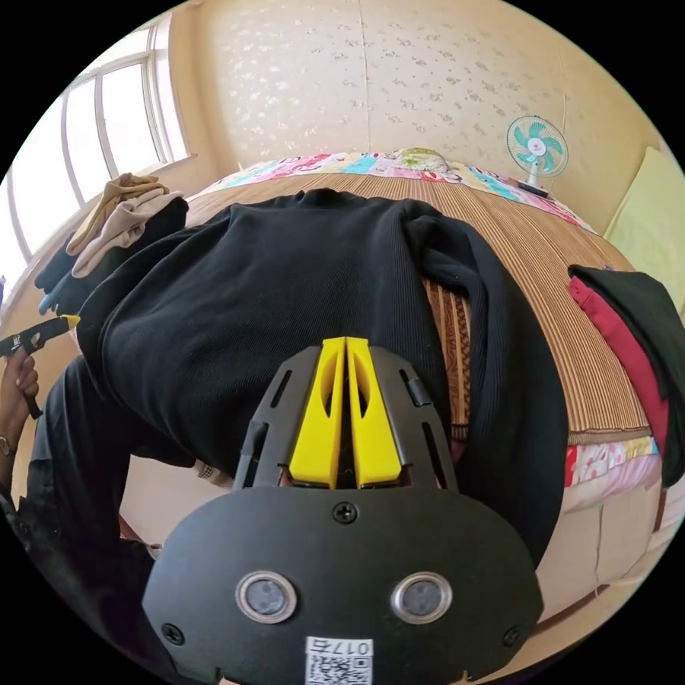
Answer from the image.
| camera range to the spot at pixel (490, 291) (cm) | 19.3 |
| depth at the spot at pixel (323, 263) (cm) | 29.3 |
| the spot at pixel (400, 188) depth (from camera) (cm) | 62.8 |
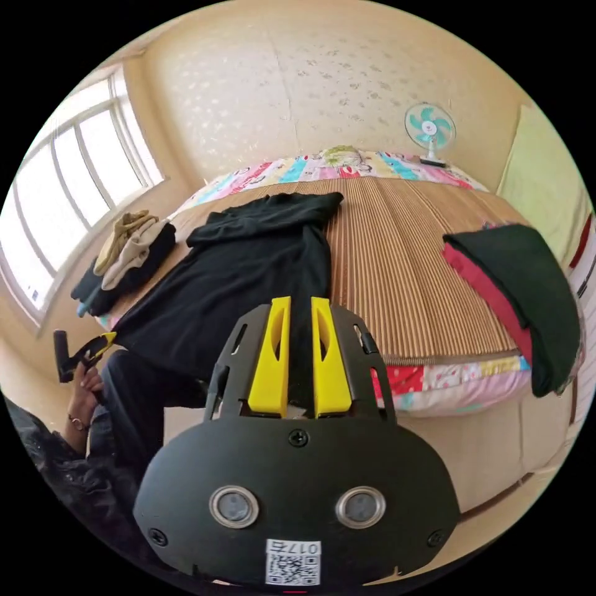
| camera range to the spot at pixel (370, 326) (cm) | 30.7 |
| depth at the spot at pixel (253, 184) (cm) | 106.8 |
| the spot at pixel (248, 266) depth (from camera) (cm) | 46.5 |
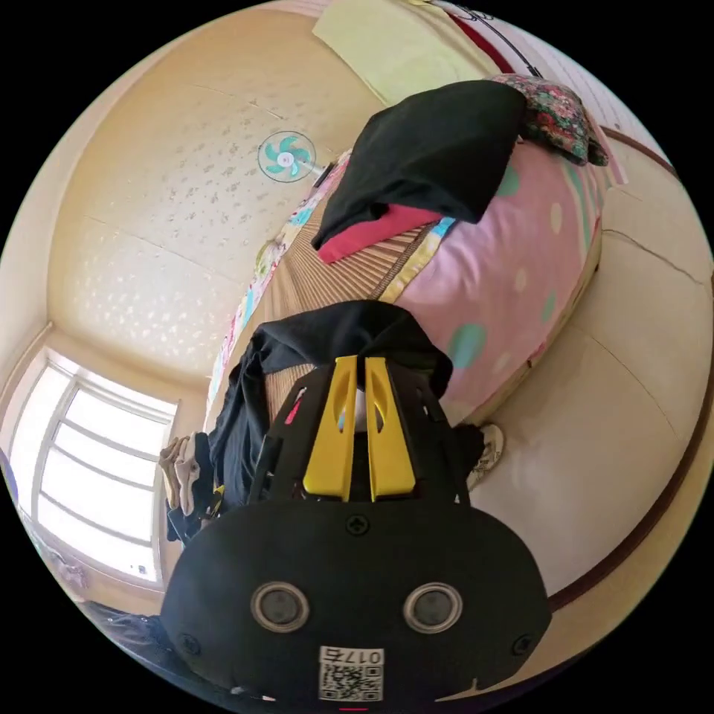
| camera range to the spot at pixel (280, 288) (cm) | 82.8 |
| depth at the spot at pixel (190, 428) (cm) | 186.7 |
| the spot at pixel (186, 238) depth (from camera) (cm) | 135.5 |
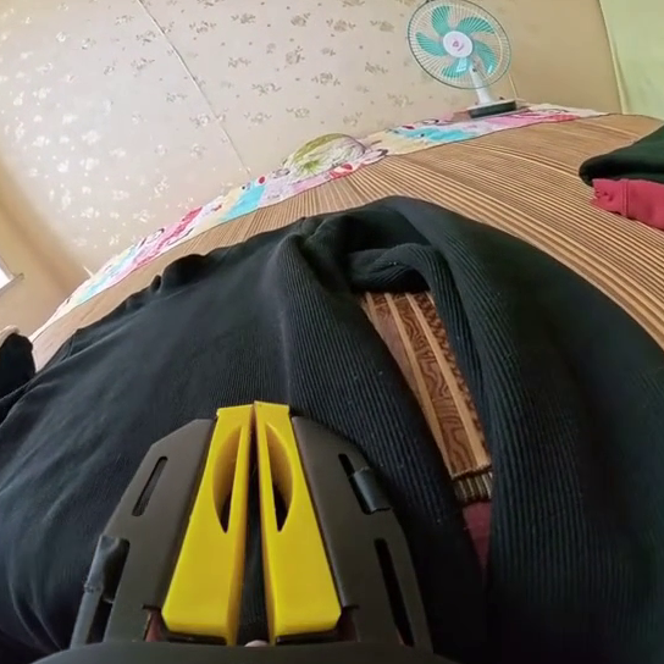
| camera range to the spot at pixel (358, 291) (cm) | 31.5 |
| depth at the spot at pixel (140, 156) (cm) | 170.5 |
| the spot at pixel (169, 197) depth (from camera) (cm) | 185.0 |
